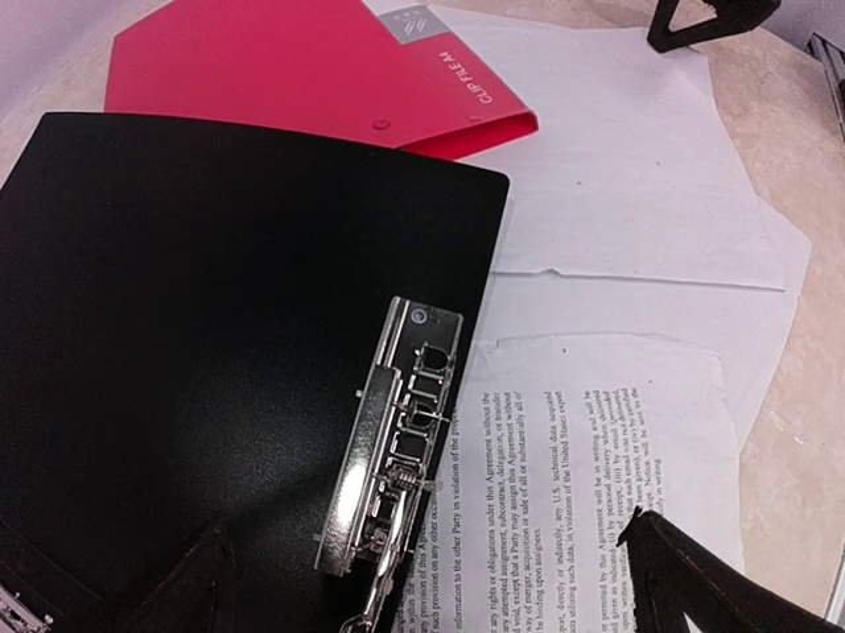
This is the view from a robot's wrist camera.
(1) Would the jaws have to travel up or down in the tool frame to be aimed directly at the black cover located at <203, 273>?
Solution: up
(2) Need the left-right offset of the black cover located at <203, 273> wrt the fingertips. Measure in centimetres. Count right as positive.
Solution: -9.7
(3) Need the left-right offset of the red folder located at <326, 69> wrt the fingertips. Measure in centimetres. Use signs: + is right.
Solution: -5.7
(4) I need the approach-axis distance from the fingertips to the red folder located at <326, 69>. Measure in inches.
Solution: 8.7
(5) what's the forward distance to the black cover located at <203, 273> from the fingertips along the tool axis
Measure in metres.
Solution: 0.116
